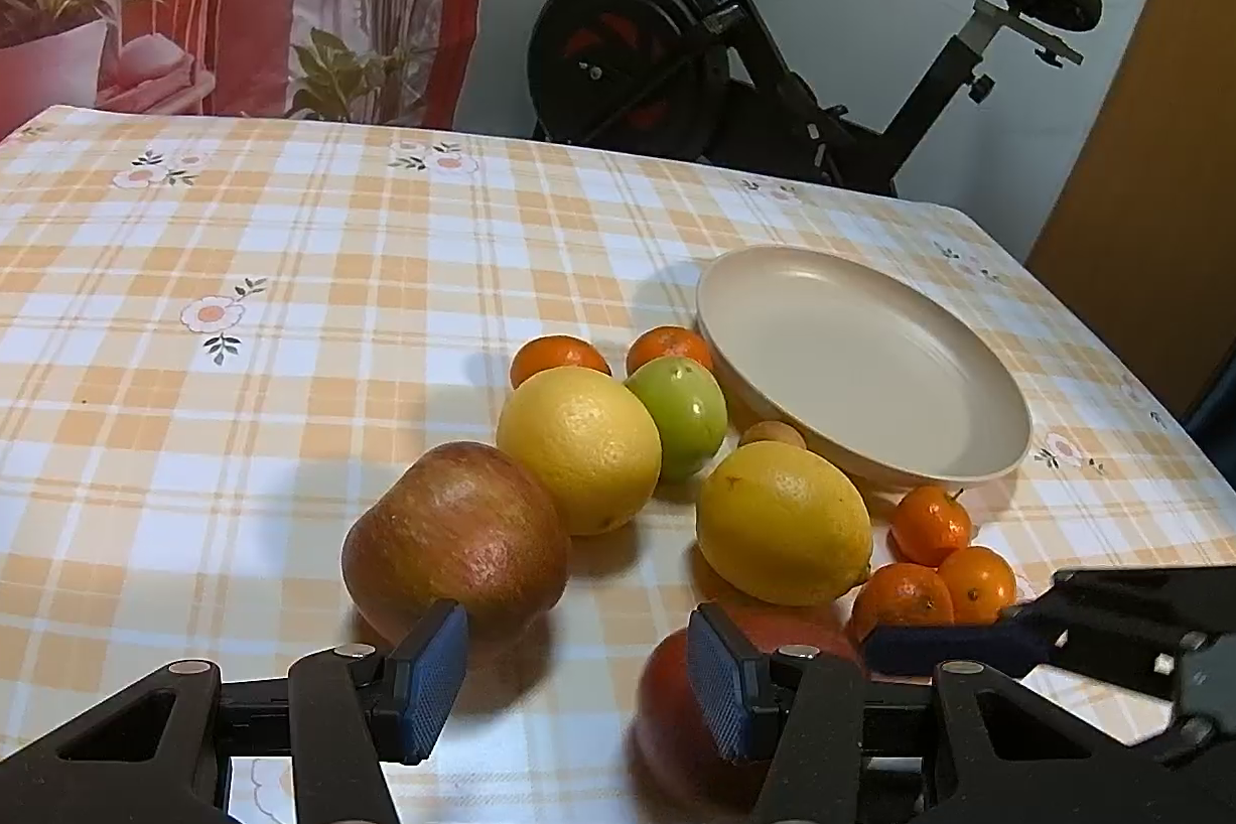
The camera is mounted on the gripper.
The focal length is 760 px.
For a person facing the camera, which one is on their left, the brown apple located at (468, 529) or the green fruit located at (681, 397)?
The green fruit.
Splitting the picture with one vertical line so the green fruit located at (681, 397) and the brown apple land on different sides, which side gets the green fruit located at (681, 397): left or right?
Right.
